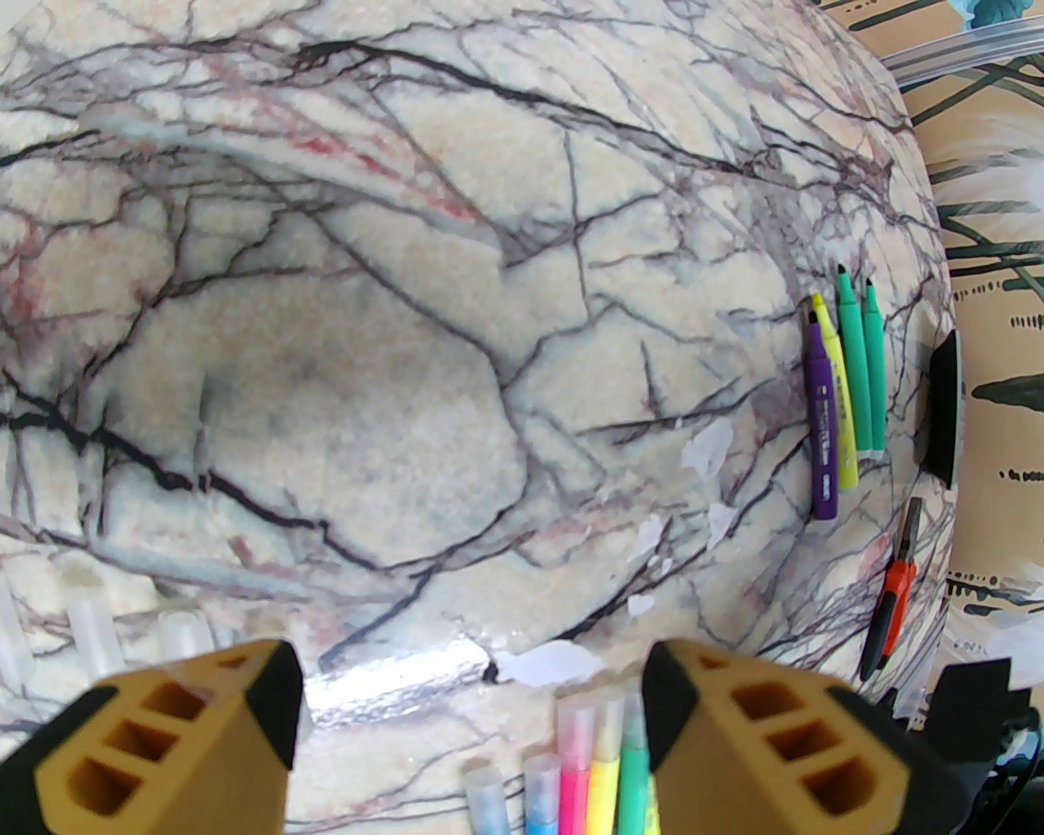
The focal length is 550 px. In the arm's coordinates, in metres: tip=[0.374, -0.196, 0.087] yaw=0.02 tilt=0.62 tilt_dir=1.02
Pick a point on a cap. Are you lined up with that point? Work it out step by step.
Cap: at (574, 709)
Where the gripper would land if it went straight down: (356, 555)
Offset right in the image ≈ 0.083 m
Offset up in the image ≈ -0.075 m
Image right, in the arm's axes = (cos(yaw), sin(yaw)) = (cos(0.02), sin(0.02)) = (1.000, 0.020)
Image up, in the arm's axes = (-sin(yaw), cos(yaw)) = (-0.020, 1.000)
Move = offset right × image right + offset up × image up = 0.083 × (1.000, 0.020) + (-0.075) × (-0.020, 1.000) = (0.085, -0.073) m
Goal = tip + move = (0.374, -0.196) + (0.085, -0.073) = (0.459, -0.269) m
Distance to move = √(0.085² + (-0.073)²) = 0.112 m
Lined up (within 0.02 m)? 0.112 ≥ 0.02, so no
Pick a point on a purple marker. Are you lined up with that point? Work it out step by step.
Purple marker: at (817, 366)
Where the gripper would land if it went straight down: (356, 555)
Offset right in the image ≈ 0.236 m
Offset up in the image ≈ 0.069 m
Image right, in the arm's axes = (cos(yaw), sin(yaw)) = (cos(0.02), sin(0.02)) = (1.000, 0.020)
Image up, in the arm's axes = (-sin(yaw), cos(yaw)) = (-0.020, 1.000)
Move = offset right × image right + offset up × image up = 0.236 × (1.000, 0.020) + 0.069 × (-0.020, 1.000) = (0.235, 0.074) m
Goal = tip + move = (0.374, -0.196) + (0.235, 0.074) = (0.609, -0.122) m
Distance to move = √(0.235² + 0.074²) = 0.246 m
Lined up (within 0.02 m)? 0.246 ≥ 0.02, so no
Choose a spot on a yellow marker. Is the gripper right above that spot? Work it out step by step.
Yellow marker: at (846, 430)
Where the gripper would land if it went straight down: (356, 555)
Offset right in the image ≈ 0.270 m
Offset up in the image ≈ 0.034 m
Image right, in the arm's axes = (cos(yaw), sin(yaw)) = (cos(0.02), sin(0.02)) = (1.000, 0.020)
Image up, in the arm's axes = (-sin(yaw), cos(yaw)) = (-0.020, 1.000)
Move = offset right × image right + offset up × image up = 0.270 × (1.000, 0.020) + 0.034 × (-0.020, 1.000) = (0.269, 0.039) m
Goal = tip + move = (0.374, -0.196) + (0.269, 0.039) = (0.643, -0.157) m
Distance to move = √(0.269² + 0.039²) = 0.272 m
Lined up (within 0.02 m)? 0.272 ≥ 0.02, so no
